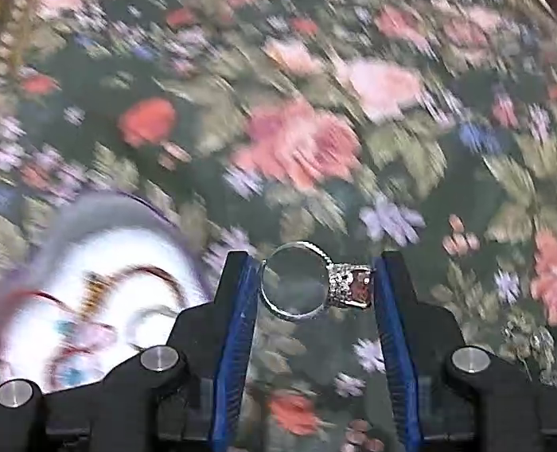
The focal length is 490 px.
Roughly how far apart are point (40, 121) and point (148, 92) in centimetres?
6.6

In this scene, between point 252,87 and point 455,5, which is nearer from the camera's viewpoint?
point 252,87

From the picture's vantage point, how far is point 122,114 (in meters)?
0.241

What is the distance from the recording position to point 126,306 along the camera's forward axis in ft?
0.587

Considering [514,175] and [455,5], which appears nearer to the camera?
[514,175]

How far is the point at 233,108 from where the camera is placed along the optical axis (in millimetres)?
240

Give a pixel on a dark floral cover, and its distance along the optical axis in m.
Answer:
[317, 78], 0.263 m

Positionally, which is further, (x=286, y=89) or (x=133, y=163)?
(x=286, y=89)

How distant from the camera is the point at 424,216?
218 millimetres

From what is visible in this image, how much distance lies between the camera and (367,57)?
287mm

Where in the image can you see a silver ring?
[309,289]

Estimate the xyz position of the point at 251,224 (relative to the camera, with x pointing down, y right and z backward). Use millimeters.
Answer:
(0, -12, -216)

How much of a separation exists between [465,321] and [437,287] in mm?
21

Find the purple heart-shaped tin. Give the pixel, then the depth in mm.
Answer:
(94,309), 176 mm

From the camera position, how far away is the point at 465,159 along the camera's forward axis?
0.757ft

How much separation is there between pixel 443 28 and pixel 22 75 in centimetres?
42.8

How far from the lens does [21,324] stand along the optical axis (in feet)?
0.564

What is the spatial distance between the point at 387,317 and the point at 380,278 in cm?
1.6

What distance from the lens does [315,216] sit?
0.701 feet

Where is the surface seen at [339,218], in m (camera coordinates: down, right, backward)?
(-0.003, 0.026, -0.213)
